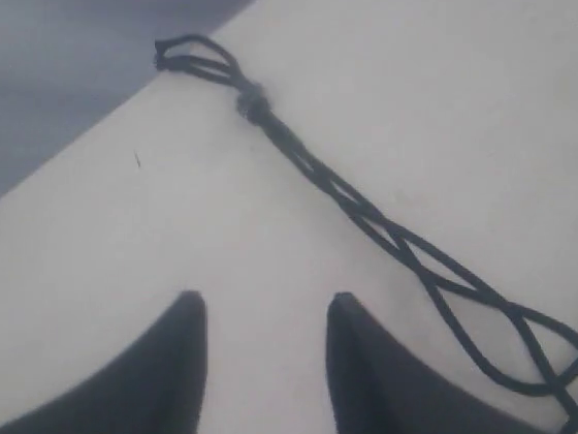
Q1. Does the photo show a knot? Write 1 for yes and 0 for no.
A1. 1

